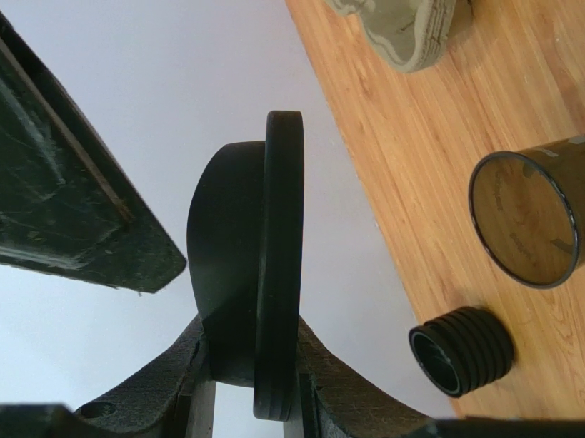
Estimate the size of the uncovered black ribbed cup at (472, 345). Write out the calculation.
Physical size ~ 10.7 cm
Edge pixels: (422, 368), (507, 330)
Size in the image = sqrt((507 - 422)**2 + (368 - 330)**2) = 93 px
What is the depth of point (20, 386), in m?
0.679
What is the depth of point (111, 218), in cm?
8.1
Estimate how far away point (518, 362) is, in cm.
50.8
